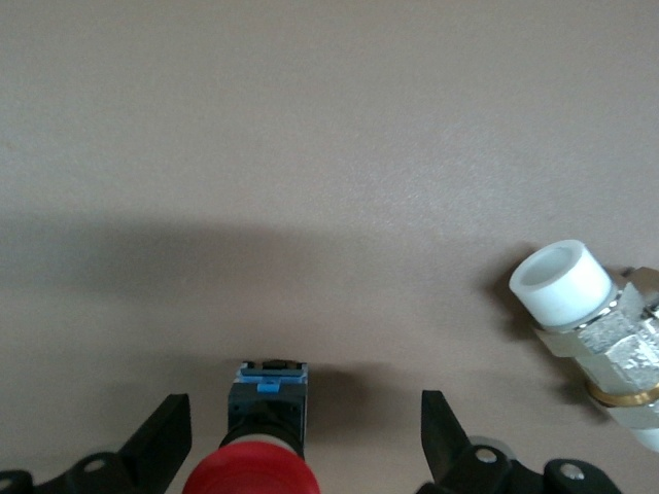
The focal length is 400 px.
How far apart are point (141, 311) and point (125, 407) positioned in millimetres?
45

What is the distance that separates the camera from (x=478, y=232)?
18.6 cm

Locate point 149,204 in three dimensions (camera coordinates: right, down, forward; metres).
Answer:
(-0.080, -0.021, 0.174)

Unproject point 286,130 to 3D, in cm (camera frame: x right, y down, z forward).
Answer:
(-2.0, -5.4, 17.7)

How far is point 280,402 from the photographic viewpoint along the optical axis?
5.77 inches

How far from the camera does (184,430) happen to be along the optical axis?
14.6 centimetres

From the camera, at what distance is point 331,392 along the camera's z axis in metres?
0.19

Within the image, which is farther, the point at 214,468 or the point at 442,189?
the point at 442,189

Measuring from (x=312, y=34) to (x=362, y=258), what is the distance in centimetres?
10.2

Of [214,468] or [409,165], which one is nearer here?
[214,468]

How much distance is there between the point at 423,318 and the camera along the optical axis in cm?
18.7

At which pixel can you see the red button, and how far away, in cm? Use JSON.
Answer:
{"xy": [263, 454], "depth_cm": 11.1}

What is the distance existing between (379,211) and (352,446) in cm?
11.2

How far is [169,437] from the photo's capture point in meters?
0.13

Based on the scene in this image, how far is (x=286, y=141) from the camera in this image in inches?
6.97

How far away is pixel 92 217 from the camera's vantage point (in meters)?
0.17

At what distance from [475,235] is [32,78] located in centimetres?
20.5

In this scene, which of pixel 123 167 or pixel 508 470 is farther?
pixel 123 167
